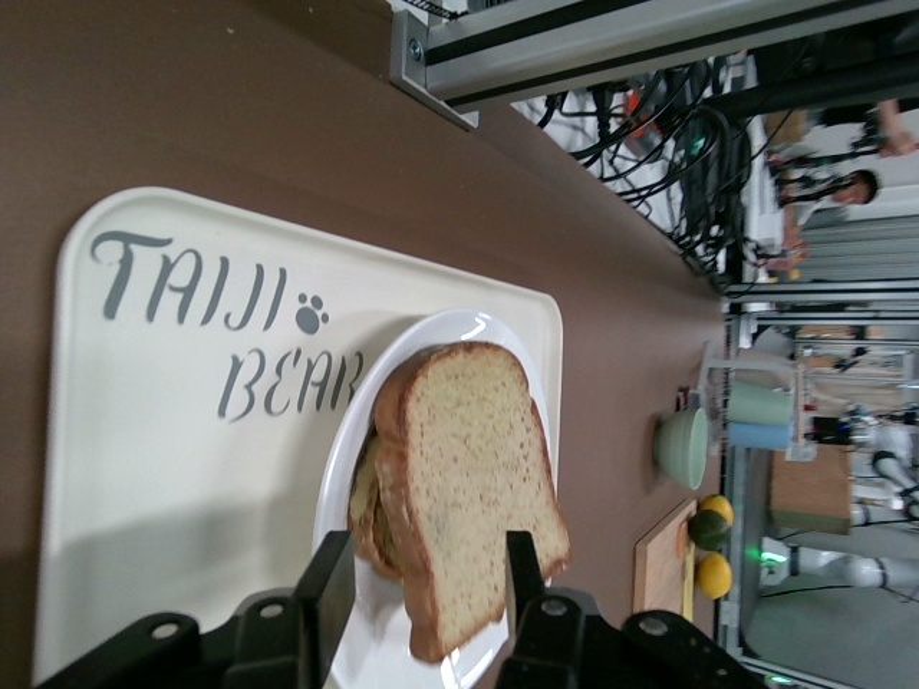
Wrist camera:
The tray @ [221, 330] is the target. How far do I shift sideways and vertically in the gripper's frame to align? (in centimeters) To line the gripper up with the tray @ [221, 330] in its own frame, it should move 8.7 cm left and 6.5 cm up.
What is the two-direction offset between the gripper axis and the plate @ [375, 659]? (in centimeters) Move the gripper 3.9 cm left and 12.0 cm down.
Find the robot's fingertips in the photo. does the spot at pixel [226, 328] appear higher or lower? In the photo, the spot at pixel [226, 328] appears higher than the robot's fingertips.
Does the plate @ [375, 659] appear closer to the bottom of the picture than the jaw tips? Yes.
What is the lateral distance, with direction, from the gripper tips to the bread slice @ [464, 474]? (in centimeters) 1.0 cm right, roughly.
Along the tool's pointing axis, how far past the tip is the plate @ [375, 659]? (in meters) About 0.130 m along the axis.
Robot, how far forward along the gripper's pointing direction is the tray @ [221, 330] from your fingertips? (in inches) That'd be 2.6 in.
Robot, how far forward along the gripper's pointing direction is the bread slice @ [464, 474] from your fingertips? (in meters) About 0.109 m along the axis.
